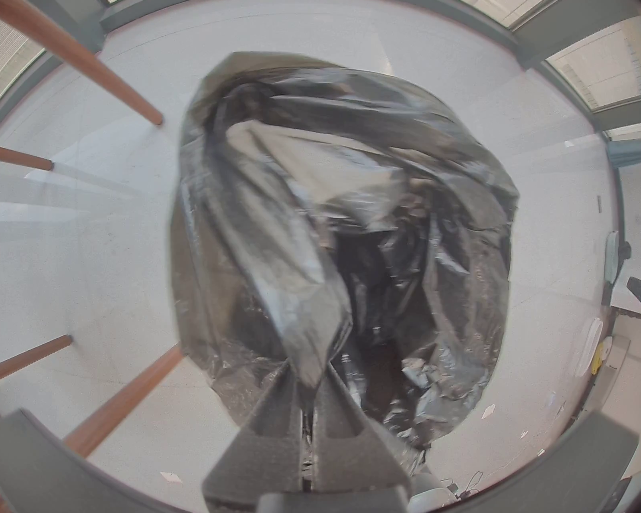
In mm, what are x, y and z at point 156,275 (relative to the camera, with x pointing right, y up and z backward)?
(-295, -36, -307)

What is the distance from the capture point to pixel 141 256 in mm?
298

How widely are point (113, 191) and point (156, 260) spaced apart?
0.173 meters

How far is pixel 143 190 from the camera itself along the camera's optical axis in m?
0.293

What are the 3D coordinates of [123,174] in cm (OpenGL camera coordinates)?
(-37.8, 16.1, -28.1)

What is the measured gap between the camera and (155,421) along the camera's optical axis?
12.10 inches

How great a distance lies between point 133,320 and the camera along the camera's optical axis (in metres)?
0.297

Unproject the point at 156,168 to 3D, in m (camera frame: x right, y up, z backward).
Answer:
(-0.299, 0.164, -0.296)

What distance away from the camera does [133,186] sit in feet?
0.942

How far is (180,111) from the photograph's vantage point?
29.3 cm

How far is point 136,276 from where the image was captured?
29.7 centimetres

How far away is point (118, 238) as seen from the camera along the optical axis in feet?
0.936

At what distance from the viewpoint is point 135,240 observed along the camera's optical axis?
294 millimetres
